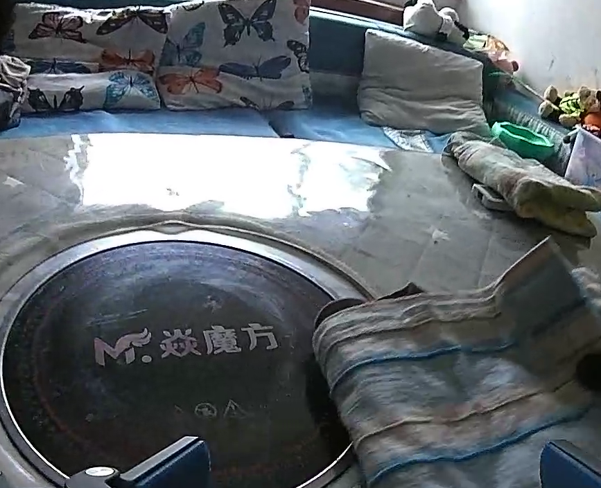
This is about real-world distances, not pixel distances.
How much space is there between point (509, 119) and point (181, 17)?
4.874ft

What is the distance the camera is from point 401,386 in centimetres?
25.5

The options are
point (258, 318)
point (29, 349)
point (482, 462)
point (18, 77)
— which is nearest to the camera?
point (482, 462)

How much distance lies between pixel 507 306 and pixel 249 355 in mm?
159

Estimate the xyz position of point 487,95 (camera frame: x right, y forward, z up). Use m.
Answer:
(0.852, 2.264, 0.722)

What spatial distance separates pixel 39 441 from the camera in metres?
0.214

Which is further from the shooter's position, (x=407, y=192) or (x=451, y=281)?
(x=407, y=192)

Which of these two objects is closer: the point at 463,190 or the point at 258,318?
the point at 258,318

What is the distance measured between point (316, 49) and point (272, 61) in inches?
9.68

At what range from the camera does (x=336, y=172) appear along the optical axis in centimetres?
56.4

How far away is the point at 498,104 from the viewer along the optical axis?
2.247 m

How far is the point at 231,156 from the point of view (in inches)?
21.35

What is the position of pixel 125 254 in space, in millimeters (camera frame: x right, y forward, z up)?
(-125, 355, -5)

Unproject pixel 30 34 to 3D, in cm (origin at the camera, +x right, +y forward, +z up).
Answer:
(-95.7, 152.5, 75.2)

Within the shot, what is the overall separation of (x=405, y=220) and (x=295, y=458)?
308 mm

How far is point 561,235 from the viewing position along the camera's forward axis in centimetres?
56.9

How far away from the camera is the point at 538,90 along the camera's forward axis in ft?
7.477

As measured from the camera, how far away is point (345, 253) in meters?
0.420

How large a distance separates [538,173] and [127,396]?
1.824 feet

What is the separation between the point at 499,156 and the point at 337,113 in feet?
4.614

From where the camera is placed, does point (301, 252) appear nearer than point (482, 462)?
No

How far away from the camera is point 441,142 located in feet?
6.157

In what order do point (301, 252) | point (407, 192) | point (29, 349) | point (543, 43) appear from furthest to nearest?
1. point (543, 43)
2. point (407, 192)
3. point (301, 252)
4. point (29, 349)
